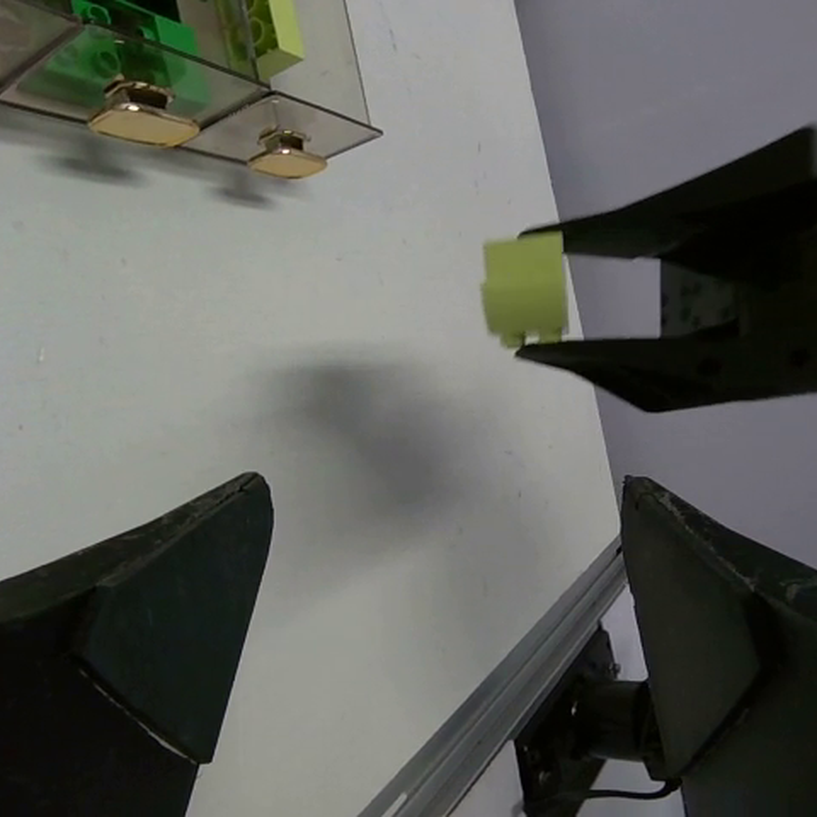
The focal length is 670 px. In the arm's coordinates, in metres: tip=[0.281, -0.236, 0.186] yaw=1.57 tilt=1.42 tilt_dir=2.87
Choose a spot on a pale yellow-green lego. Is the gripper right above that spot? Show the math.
Pale yellow-green lego: at (523, 288)
Going straight down, the gripper lands at: (25, 553)
Offset right in the picture ≈ 0.088 m
Offset up in the picture ≈ 0.107 m
Picture right, in the arm's axes = (cos(yaw), sin(yaw)) = (cos(1.57), sin(1.57)) = (0.001, 1.000)
Picture up, in the arm's axes = (-sin(yaw), cos(yaw)) = (-1.000, 0.001)
Move = offset right × picture right + offset up × picture up = 0.088 × (0.001, 1.000) + 0.107 × (-1.000, 0.001) = (-0.107, 0.088) m
Target = tip + move = (0.281, -0.236) + (-0.107, 0.088) = (0.174, -0.148) m
Distance to move = √((-0.107)² + 0.088²) = 0.139 m
Lined up (within 0.02 m)? 0.139 ≥ 0.02, so no
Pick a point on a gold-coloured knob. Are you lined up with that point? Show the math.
Gold-coloured knob: at (133, 114)
Going straight down, the gripper lands at: (25, 553)
Offset right in the picture ≈ -0.024 m (measured parallel to the ground, though from here the point appears right of the landing spot)
Offset up in the picture ≈ 0.155 m
Picture right, in the arm's axes = (cos(yaw), sin(yaw)) = (cos(1.57), sin(1.57)) = (0.001, 1.000)
Picture up, in the arm's axes = (-sin(yaw), cos(yaw)) = (-1.000, 0.001)
Move = offset right × picture right + offset up × picture up = -0.024 × (0.001, 1.000) + 0.155 × (-1.000, 0.001) = (-0.155, -0.024) m
Target = tip + move = (0.281, -0.236) + (-0.155, -0.024) = (0.126, -0.260) m
Distance to move = √((-0.155)² + (-0.024)²) = 0.157 m
Lined up (within 0.02 m)? 0.157 ≥ 0.02, so no
